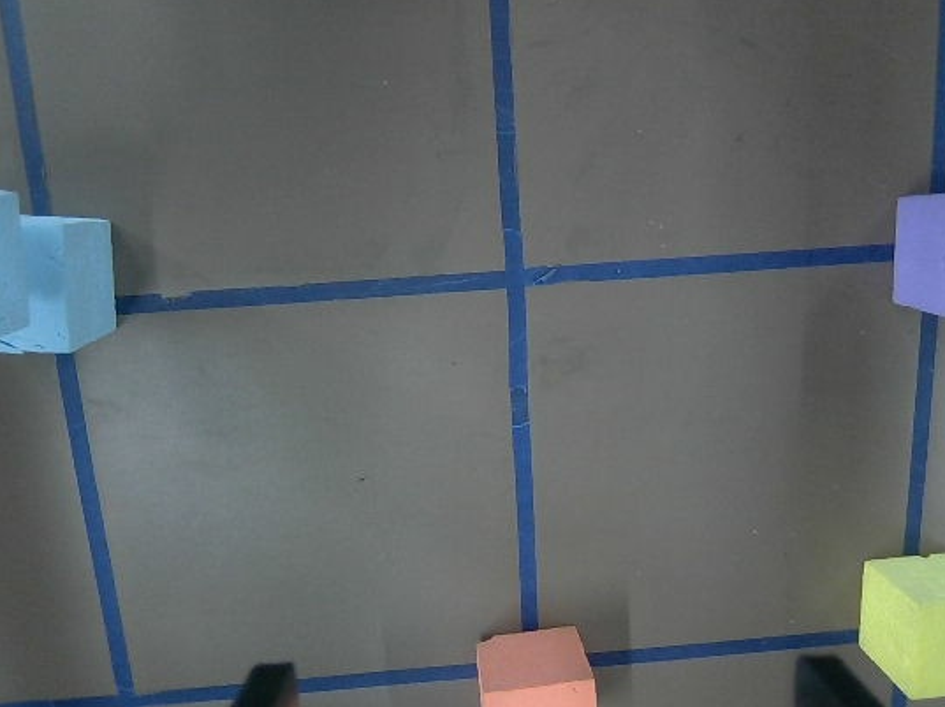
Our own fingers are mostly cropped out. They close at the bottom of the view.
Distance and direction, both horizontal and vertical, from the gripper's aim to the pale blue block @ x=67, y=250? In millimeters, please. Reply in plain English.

Slide 203mm left and 94mm up.

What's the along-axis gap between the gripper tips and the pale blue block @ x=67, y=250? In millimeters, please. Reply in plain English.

229mm along the approach axis.

